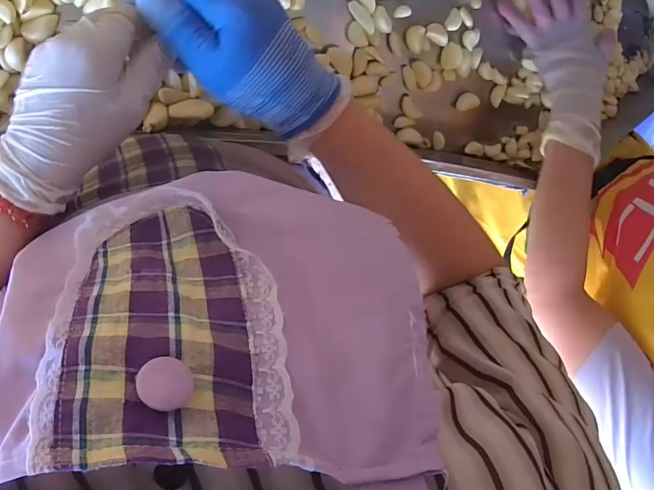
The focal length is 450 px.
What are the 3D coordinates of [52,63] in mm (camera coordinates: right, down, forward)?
(-136, -102, 188)

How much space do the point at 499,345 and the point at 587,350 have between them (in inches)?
8.68

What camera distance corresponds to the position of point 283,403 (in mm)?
146

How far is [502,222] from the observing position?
658 millimetres

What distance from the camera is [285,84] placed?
239 mm

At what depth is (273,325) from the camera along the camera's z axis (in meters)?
0.167

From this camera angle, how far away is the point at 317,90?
0.809 ft

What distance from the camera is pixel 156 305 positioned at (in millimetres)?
155

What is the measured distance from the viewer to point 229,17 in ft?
0.700

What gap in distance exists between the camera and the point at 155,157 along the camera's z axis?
27.5 cm

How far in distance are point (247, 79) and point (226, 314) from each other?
0.442ft

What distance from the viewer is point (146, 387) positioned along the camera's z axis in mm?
126

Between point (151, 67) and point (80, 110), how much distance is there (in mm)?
50

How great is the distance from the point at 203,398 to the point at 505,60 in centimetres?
52.5

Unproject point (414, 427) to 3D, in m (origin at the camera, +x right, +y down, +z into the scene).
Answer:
(0.036, 0.066, 0.156)

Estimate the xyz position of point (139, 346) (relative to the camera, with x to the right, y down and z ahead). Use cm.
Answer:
(-6.3, 3.5, 13.8)

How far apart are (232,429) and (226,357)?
0.029m
